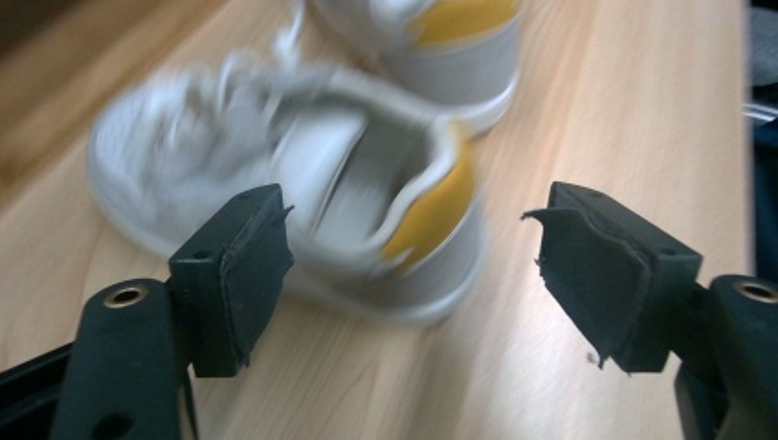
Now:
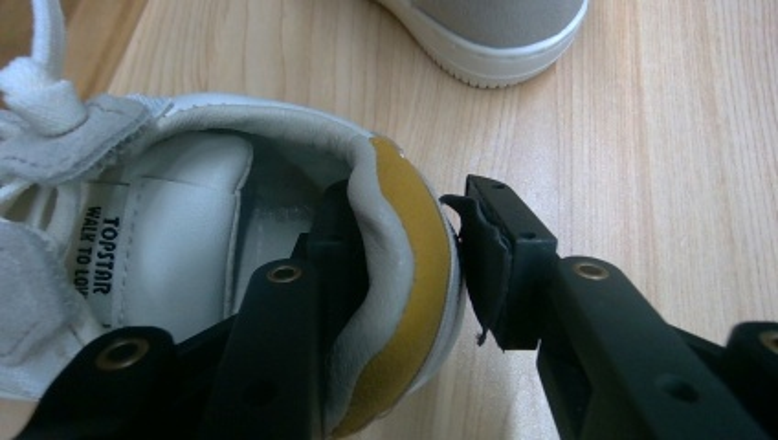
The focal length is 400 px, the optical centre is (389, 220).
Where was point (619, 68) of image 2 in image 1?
[532, 163]
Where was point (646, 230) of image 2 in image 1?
[514, 293]
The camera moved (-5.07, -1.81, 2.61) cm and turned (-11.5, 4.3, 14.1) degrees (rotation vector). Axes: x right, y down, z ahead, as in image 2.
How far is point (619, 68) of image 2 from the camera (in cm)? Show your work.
Same point in image 1: (532, 163)
Lens distortion: small
Without the rotation = (532, 163) rotated by (11.5, -4.3, -14.1) degrees = (478, 49)
Shift in x = 478 - 619 = -141 px
Pixels from centre = 478 - 389 = 89 px
Depth = (focal length * move right - pixels from centre * move ahead) / shift = (400 * (-5.07) - 89 * 2.61) / (-141) = (-2028 - 232.29) / (-141) = -2260.29 / (-141) = 16.0 cm
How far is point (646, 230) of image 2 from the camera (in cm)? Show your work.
Same point in image 1: (514, 293)
Lens distortion: small
Without the rotation = (514, 293) rotated by (11.5, -4.3, -14.1) degrees = (485, 184)
Shift in x = 485 - 646 = -161 px
Pixels from centre = 485 - 389 = 96 px
Depth = (focal length * move right - pixels from centre * move ahead) / shift = (400 * (-5.07) - 96 * 2.61) / (-161) = (-2028 - 250.56) / (-161) = -2278.56 / (-161) = 14.2 cm
